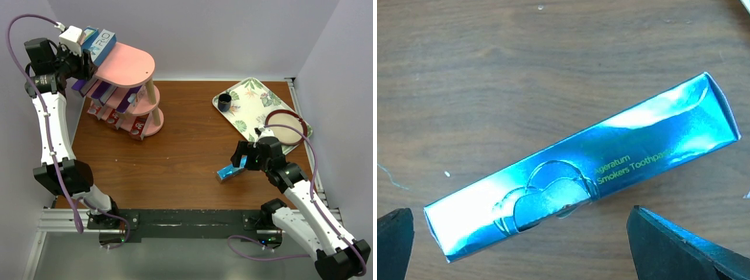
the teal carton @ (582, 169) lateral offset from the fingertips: right: 3.5 cm
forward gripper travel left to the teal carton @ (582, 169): 5.5 cm
